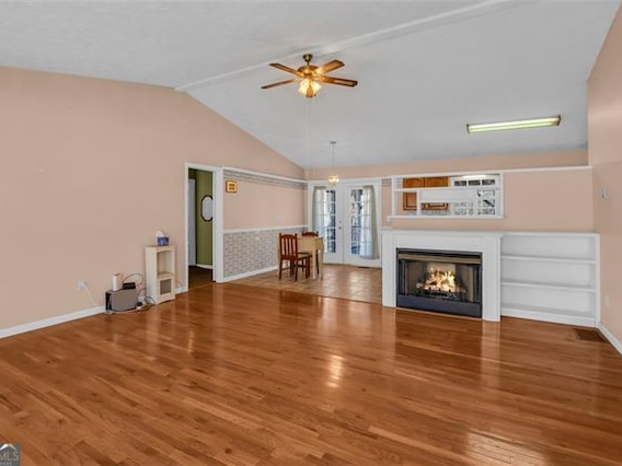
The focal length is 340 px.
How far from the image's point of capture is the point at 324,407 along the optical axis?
2180 mm

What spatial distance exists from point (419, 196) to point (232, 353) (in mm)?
3049

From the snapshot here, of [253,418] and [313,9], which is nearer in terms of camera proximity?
[253,418]

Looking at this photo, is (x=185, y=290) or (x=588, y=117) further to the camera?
(x=185, y=290)

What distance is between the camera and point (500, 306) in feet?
13.7

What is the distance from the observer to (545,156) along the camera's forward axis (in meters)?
6.52

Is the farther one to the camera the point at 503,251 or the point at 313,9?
the point at 503,251

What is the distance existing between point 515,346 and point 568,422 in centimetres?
126

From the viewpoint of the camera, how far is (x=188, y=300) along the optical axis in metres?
4.94

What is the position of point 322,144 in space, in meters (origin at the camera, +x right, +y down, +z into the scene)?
(0.23, -1.82, 7.11)

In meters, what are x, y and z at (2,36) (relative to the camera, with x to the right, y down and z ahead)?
(-2.63, -1.67, 2.86)

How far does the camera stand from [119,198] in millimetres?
4458

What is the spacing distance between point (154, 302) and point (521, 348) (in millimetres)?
4336

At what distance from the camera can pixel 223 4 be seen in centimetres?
280

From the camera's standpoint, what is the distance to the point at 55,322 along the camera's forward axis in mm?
3817

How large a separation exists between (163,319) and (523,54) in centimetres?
499

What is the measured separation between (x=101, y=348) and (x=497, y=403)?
10.7 ft

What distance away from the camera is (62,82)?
12.5ft

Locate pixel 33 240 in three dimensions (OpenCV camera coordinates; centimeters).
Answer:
(-299, 8, 363)

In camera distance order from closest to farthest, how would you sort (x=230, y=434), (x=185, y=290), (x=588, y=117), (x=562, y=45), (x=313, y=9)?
(x=230, y=434) → (x=313, y=9) → (x=562, y=45) → (x=588, y=117) → (x=185, y=290)

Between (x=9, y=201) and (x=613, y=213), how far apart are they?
19.3ft

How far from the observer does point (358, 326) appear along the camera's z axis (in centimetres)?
377

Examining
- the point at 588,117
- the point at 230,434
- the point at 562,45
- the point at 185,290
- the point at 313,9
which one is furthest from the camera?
the point at 185,290
